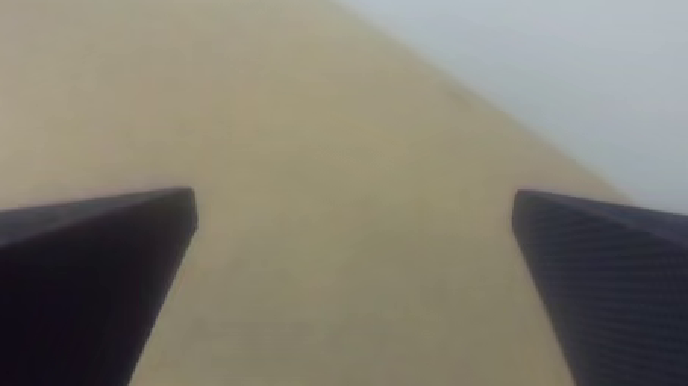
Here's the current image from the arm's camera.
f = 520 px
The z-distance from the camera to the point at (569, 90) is 0.69m.
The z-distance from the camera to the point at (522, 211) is 0.10m.
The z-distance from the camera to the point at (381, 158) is 0.36m.
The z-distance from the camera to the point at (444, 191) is 0.37m.
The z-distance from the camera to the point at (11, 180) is 0.20m.
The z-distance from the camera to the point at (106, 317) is 0.08m.
